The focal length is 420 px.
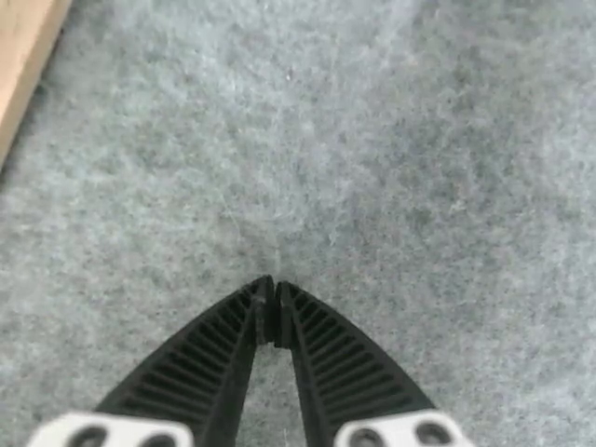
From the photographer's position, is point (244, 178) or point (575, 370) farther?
point (575, 370)

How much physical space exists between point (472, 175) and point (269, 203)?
6.0 centimetres

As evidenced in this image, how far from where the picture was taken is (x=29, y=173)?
0.361ft

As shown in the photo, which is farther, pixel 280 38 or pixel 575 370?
pixel 575 370

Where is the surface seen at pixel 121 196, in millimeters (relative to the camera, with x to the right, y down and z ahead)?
(-46, -6, 113)

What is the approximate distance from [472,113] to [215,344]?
0.308ft

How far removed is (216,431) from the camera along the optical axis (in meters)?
0.082

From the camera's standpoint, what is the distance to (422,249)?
4.96 inches

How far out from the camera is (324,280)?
0.407 feet

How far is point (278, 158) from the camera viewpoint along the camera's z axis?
117mm

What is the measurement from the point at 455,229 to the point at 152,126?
3.58 inches

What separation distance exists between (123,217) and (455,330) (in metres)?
0.104

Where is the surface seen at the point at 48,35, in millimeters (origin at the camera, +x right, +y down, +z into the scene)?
(-59, -44, 102)

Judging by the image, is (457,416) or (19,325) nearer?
(19,325)

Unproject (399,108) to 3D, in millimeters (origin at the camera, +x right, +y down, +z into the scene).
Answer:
(30, -31, 118)

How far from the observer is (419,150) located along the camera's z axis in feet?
0.396

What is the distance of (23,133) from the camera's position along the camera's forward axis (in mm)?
109

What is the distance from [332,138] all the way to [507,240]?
6.2 cm

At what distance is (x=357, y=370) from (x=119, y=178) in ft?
0.252

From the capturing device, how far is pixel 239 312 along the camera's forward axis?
0.110 meters

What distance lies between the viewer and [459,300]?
0.130 meters
